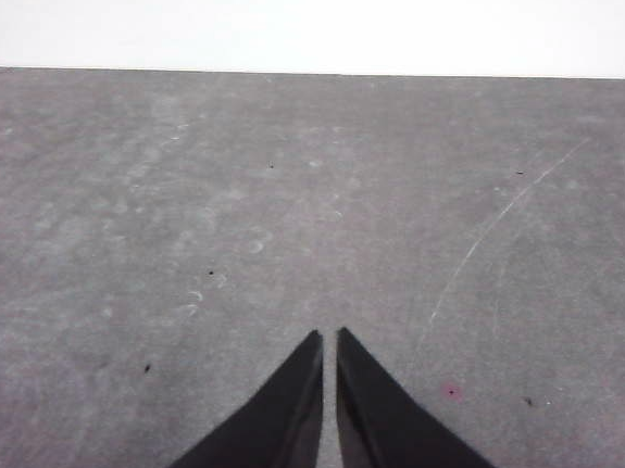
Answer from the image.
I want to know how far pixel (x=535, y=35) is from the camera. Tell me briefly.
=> 630 millimetres, roughly.
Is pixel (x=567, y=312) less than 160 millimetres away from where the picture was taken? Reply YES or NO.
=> NO.
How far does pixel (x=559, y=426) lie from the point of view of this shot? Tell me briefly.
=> 233 millimetres or so.
